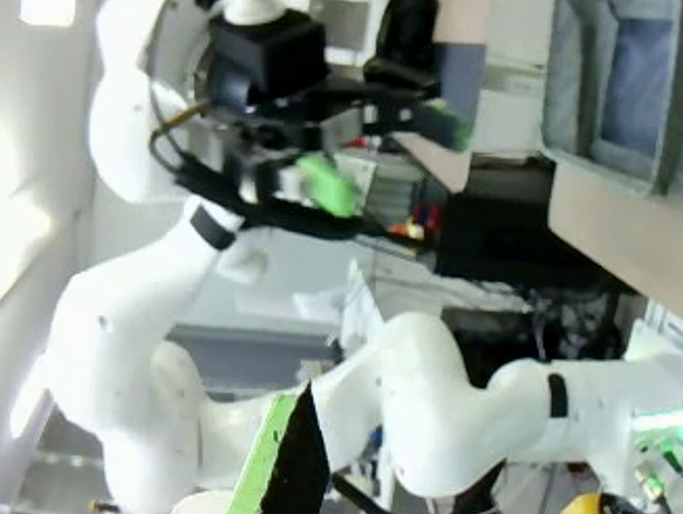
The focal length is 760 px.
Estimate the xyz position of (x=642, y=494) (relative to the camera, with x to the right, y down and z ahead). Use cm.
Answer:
(38.1, 31.6, 91.7)

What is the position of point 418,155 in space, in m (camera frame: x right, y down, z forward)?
(0.225, -0.297, 2.242)

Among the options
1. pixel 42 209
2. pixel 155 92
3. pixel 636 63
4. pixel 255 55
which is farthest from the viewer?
pixel 42 209

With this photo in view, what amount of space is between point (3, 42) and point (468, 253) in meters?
2.78

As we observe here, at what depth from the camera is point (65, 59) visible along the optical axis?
4784mm

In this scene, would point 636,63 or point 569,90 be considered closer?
point 636,63

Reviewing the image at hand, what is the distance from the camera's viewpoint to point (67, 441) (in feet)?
14.20

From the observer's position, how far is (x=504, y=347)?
2855 mm

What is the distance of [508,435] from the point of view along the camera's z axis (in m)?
0.85

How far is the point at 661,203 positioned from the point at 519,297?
7.462 ft

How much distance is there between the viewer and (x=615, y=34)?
88.5cm

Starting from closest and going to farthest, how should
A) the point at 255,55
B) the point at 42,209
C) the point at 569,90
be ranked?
the point at 255,55 → the point at 569,90 → the point at 42,209

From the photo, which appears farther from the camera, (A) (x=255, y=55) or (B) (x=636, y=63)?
(B) (x=636, y=63)

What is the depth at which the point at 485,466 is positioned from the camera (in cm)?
83.7

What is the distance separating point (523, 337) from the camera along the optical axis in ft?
9.40

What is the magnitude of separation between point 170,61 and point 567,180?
68.2 centimetres

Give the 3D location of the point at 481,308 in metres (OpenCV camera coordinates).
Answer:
(0.543, 0.203, 2.974)

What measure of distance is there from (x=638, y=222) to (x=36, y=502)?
3683 millimetres

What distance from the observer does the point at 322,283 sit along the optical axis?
9.840ft

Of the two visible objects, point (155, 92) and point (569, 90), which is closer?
point (155, 92)

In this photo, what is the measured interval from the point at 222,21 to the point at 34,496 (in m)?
3.85

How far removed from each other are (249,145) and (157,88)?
99 mm

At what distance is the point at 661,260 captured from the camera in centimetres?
77.1
